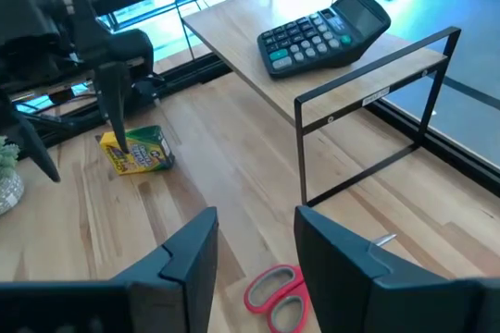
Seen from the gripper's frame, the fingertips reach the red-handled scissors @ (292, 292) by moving 2.2 inches right, 7.6 inches down and 6.7 inches forward.
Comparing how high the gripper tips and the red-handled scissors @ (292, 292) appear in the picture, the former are higher.
